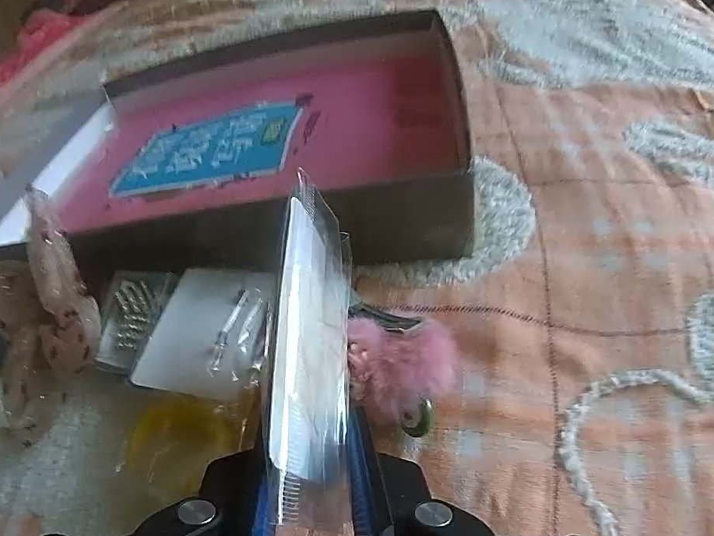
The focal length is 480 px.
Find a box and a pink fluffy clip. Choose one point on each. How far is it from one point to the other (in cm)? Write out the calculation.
Box: pixel (371, 91), depth ≈ 29.4 cm
Pink fluffy clip: pixel (396, 369), depth ≈ 13.8 cm
Offset in the image plane ≈ 16.0 cm
Depth offset = 29.4 − 13.8 = 15.6 cm
Straight-line distance = √(offset in the image plane² + depth offset²) = √(16.0² + 15.6²) = 22.3 cm
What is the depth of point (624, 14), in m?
0.331
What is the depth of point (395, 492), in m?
0.083
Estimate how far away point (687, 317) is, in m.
0.143
